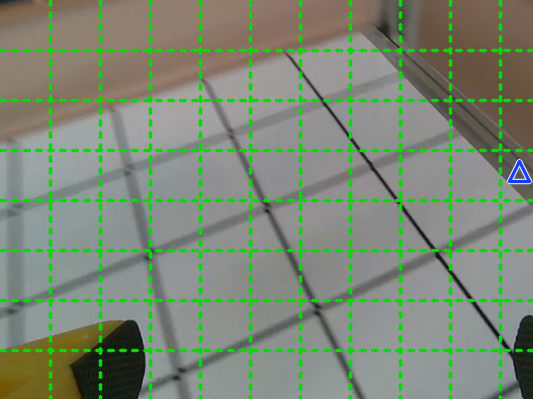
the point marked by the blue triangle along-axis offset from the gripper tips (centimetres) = 27.5
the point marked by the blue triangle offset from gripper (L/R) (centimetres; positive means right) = 17.1
